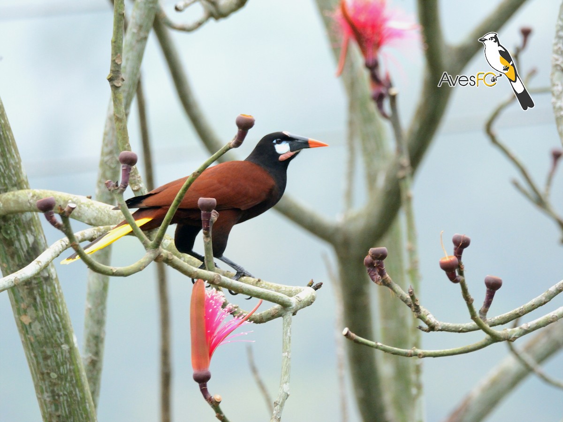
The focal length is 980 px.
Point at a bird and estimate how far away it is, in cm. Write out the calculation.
Pixel: (227, 192)
Opposite edges: (63, 262), (326, 145)
Span in pixels = √((326 − 63)² + (262 − 145)²) = 288 px
Real span ≈ 46.3 cm
Depth = focal length × real span ÷ span in pixels = 980 × 46.3 ÷ 288 = 157.5 cm
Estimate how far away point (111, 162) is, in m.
1.680
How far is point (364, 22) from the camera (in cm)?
199.5
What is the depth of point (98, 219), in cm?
150.8
